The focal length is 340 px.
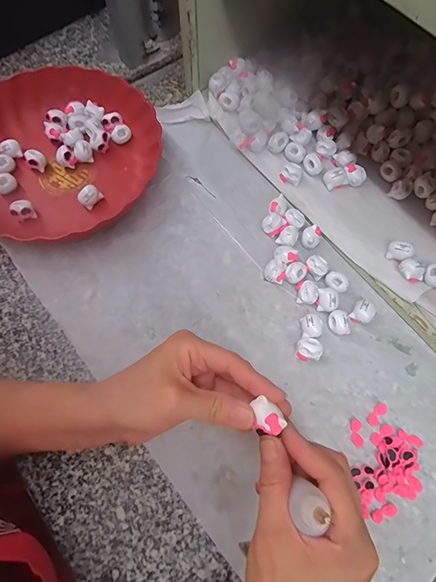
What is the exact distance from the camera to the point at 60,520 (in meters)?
0.31

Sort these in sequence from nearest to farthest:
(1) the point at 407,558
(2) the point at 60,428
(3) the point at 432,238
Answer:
(2) the point at 60,428
(1) the point at 407,558
(3) the point at 432,238

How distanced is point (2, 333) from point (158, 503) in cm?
23.5

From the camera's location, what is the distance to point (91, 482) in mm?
317

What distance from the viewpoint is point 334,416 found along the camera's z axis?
13.36 inches

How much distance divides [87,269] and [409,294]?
0.35 m

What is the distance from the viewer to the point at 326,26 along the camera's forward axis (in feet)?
1.55

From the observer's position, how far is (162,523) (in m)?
0.31

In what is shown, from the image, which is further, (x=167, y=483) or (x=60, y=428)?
(x=167, y=483)

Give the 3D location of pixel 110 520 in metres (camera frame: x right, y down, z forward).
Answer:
(-0.096, 0.205, 0.307)

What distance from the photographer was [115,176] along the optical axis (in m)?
0.44

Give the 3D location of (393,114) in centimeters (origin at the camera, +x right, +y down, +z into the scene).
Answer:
(21.4, -21.5, 42.1)

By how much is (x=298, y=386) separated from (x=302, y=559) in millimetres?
175

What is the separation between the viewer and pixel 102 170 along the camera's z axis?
0.44m

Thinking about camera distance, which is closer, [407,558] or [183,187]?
[407,558]

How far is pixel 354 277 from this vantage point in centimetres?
39.7

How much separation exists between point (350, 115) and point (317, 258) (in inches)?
7.52

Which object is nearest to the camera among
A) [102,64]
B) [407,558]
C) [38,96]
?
[407,558]

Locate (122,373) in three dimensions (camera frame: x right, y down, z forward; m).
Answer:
(-0.068, 0.058, 0.244)

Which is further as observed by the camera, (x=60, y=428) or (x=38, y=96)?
(x=38, y=96)

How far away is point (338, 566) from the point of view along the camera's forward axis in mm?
180

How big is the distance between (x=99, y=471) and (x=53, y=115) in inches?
16.86

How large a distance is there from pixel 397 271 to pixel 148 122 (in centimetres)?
34.0
